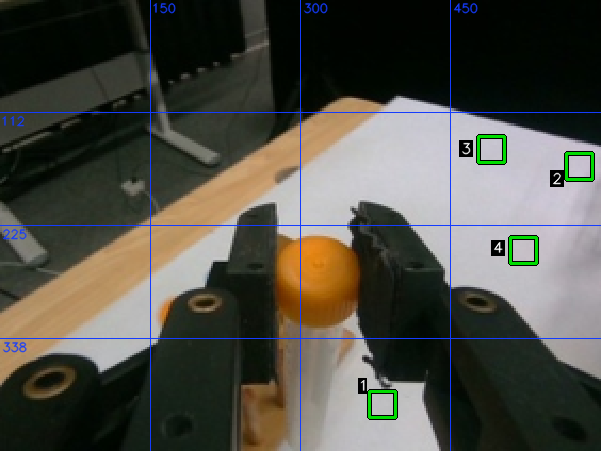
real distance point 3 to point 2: 97 mm.
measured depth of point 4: 395 mm.
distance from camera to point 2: 497 mm.
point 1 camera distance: 286 mm.
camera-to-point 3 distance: 532 mm.
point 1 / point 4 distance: 213 mm.
